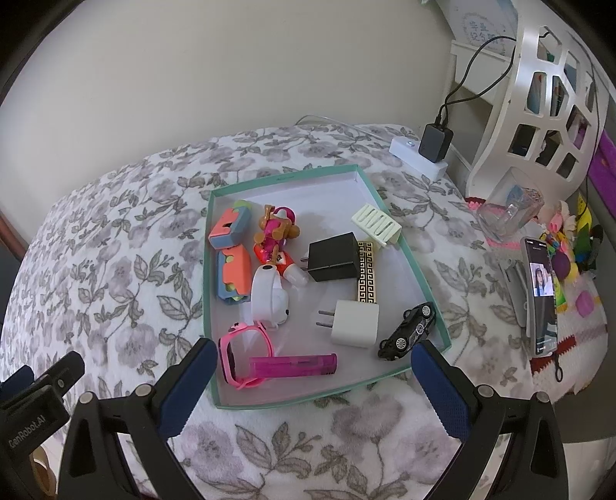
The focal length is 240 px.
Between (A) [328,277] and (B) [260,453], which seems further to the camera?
(A) [328,277]

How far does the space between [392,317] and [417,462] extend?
0.160m

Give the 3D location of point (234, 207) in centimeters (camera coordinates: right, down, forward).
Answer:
(-10.9, -9.0, 31.2)

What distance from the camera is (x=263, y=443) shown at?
17.5 cm

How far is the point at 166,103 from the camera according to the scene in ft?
1.265

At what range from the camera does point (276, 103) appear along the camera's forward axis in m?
0.445

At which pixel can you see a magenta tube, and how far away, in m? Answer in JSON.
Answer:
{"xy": [295, 364], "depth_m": 0.195}

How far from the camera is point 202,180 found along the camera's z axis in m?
0.368

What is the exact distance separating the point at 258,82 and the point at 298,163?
0.251 metres

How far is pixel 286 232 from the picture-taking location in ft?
0.863

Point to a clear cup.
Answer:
(512, 210)

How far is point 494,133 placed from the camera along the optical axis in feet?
0.800

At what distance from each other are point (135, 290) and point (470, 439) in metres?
0.367

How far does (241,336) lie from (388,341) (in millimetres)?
147

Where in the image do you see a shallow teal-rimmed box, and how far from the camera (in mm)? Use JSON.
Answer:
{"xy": [416, 269], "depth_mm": 241}

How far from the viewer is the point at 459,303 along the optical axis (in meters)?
0.244

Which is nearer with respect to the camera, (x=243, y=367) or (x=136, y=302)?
(x=243, y=367)

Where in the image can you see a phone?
[541,296]

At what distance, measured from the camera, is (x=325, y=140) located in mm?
430

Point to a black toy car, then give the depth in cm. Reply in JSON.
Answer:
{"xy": [408, 331], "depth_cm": 20.2}

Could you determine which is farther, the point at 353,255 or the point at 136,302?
the point at 136,302

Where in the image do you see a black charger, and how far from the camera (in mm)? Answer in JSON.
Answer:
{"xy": [335, 257], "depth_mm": 234}

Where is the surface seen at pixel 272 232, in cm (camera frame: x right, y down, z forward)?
(-4.1, -4.0, 24.0)
